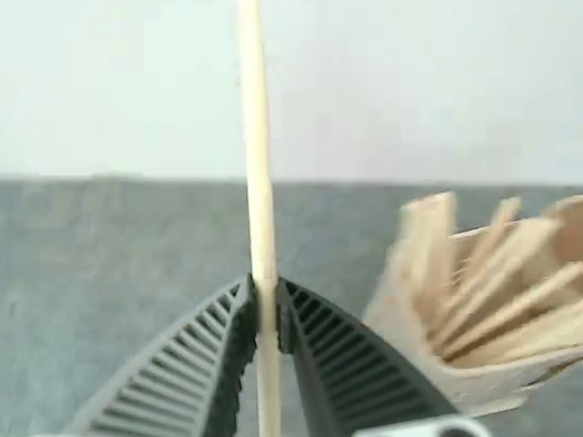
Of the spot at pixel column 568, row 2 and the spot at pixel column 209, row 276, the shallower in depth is the spot at pixel column 568, row 2.
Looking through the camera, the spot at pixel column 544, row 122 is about 43 cm away.
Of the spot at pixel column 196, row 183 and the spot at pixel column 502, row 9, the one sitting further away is the spot at pixel column 196, row 183.
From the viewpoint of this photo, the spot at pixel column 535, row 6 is 33 cm away.
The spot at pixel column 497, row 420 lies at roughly 37 cm from the camera.
